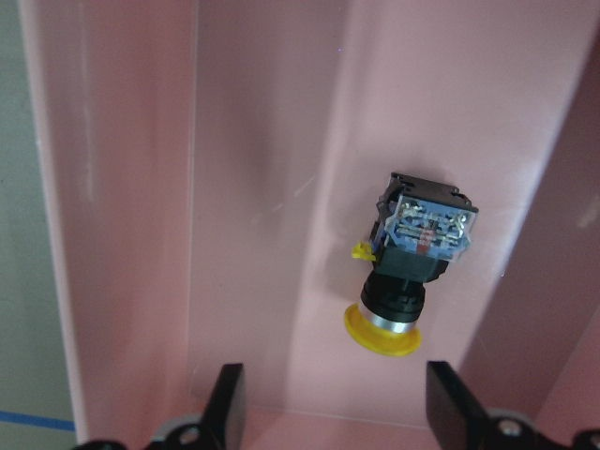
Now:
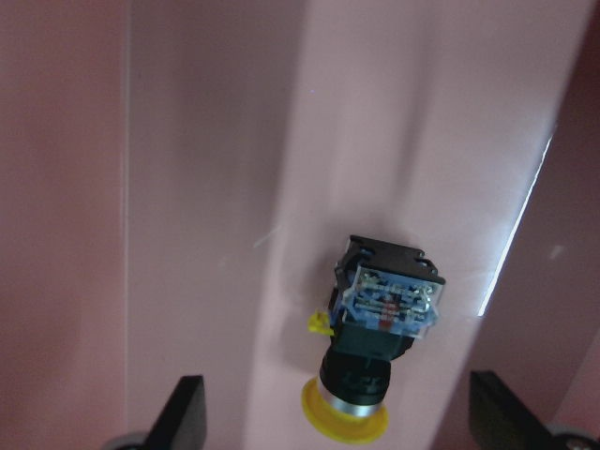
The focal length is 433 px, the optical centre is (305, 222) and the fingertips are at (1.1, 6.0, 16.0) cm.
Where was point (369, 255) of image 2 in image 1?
[410, 188]
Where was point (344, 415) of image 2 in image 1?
[383, 331]
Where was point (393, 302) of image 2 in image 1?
[430, 228]
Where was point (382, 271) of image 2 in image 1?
[422, 200]
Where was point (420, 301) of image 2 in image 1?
[455, 228]
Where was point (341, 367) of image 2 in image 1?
[382, 288]
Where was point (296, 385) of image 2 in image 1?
[339, 310]
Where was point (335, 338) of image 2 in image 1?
[376, 262]
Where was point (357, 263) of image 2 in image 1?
[399, 194]
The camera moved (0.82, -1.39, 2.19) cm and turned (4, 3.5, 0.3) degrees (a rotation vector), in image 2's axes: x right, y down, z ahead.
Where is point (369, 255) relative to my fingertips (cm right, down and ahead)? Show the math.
Same point in image 1: (410, 188)
Lens distortion: small
Without the rotation = (410, 188) rotated by (-4, -3.5, -0.3) degrees = (382, 218)
Shift in y = 218 - 255 = -37 px
Pixels from centre = 218 - 222 = -4 px
Depth = (focal length · move down - pixels from centre · move ahead) / shift = (433 · (-1.39) - (-4) · 2.19) / (-37) = (-601.87 - (-8.76)) / (-37) = -593.11 / (-37) = 16.0 cm
Right of the camera = (x - centre x) · depth / focal length = (369 - 305) · 16.0 / 433 = 2.4 cm
Down from the camera = (y - centre y) · depth / focal length = (255 - 222) · 16.0 / 433 = 1.2 cm
From the fingertips = (right, down, depth) - fingertips = (2.4, 1.2, 16.0) - (1.1, 6.0, 16.0) = (1.3, -4.8, 0.0) cm
Between the fingers? no
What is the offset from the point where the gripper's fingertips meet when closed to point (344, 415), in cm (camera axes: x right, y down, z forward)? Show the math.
Same point in image 1: (383, 331)
Lens distortion: small
Without the rotation = (383, 331) rotated by (-4, -3.5, -0.3) degrees = (358, 362)
Shift in y = 362 - 415 = -53 px
Pixels from centre = 362 - 222 = 140 px
Depth = (focal length · move down - pixels from centre · move ahead) / shift = (433 · (-1.39) - 140 · 2.19) / (-53) = (-601.87 - 306.6) / (-53) = -908.47 / (-53) = 17.1 cm
Right of the camera = (x - centre x) · depth / focal length = (344 - 305) · 17.1 / 433 = 1.5 cm
Down from the camera = (y - centre y) · depth / focal length = (415 - 222) · 17.1 / 433 = 7.6 cm
From the fingertips = (right, down, depth) - fingertips = (1.5, 7.6, 17.1) - (1.1, 6.0, 16.0) = (0.4, 1.6, 1.1) cm
Between the fingers? maybe
